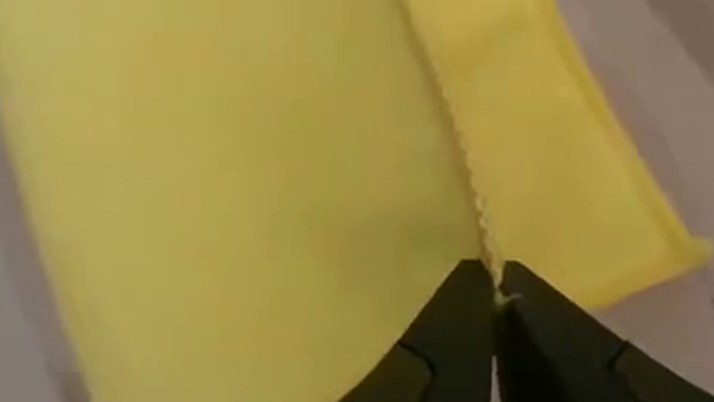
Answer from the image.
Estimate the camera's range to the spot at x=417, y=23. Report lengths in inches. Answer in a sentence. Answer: The range from the camera to the spot at x=417, y=23 is 7.8 in.
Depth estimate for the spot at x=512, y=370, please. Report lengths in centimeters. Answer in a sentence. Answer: The z-distance from the camera to the spot at x=512, y=370 is 9.0 cm.
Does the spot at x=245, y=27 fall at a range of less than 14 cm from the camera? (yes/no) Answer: No
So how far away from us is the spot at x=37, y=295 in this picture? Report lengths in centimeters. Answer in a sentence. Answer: In camera coordinates, the spot at x=37, y=295 has a depth of 19.1 cm.
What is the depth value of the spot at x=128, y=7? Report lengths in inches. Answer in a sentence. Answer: The spot at x=128, y=7 is at a depth of 8.0 in.
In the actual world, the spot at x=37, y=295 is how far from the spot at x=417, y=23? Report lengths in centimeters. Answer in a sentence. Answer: The actual distance between the spot at x=37, y=295 and the spot at x=417, y=23 is close to 13.1 cm.
